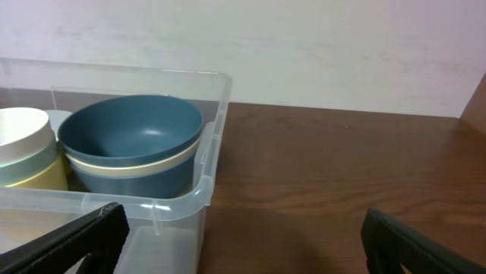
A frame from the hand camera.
<question>how much further forward from the fingertips to the blue bowl at x=130, y=130
Answer in centimeters. Reply in plain English.</question>
<answer>27 centimetres in the pointing direction.</answer>
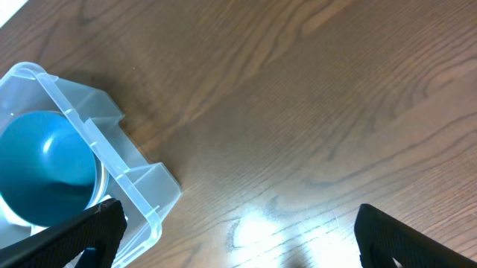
<question>how much further forward from the fingertips to the container at x=143, y=185
Answer in centimeters. Reply in plain English.</question>
<answer>18 centimetres in the pointing direction.</answer>
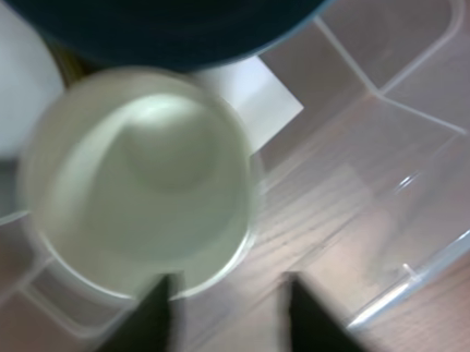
<question>how much further forward from the fingertips to the blue bowl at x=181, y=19
Answer in centimeters. Reply in plain English.</question>
<answer>14 centimetres in the pointing direction.</answer>
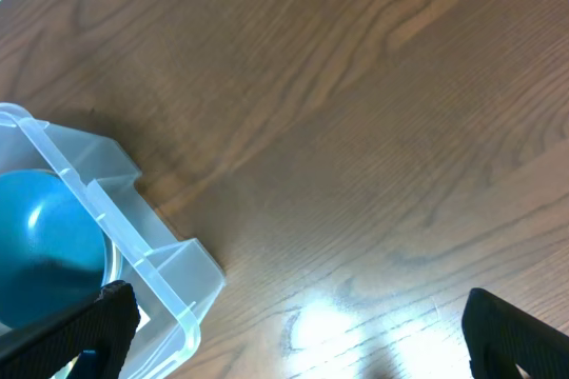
<question>how much further forward from the fingertips to the blue bowl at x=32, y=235
Answer in centimeters. Reply in plain English.</question>
<answer>27 centimetres in the pointing direction.</answer>
